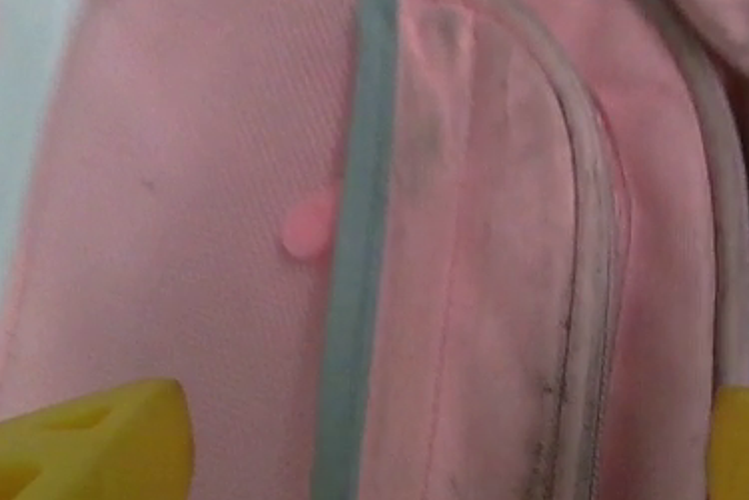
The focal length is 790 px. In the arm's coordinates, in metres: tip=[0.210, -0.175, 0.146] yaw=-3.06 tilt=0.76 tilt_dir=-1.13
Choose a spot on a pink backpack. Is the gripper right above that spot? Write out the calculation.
Pink backpack: pixel (378, 103)
Going straight down, the gripper lands at: (544, 394)
Error right in the picture ≈ -0.032 m
Error up in the picture ≈ 0.058 m
Picture right, in the arm's axes = (cos(yaw), sin(yaw)) = (cos(-3.06), sin(-3.06)) = (-0.997, -0.082)
Picture up, in the arm's axes = (-sin(yaw), cos(yaw)) = (0.082, -0.997)
Move = error right · picture right + error up · picture up = -0.032 · (-0.997, -0.082) + 0.058 · (0.082, -0.997) = (0.037, -0.055) m
New position = tip + move = (0.210, -0.175) + (0.037, -0.055) = (0.247, -0.230) m
Distance to move = √(0.037² + (-0.055)²) = 0.066 m
Lined up (within 0.02 m)? 0.066 ≥ 0.02, so no
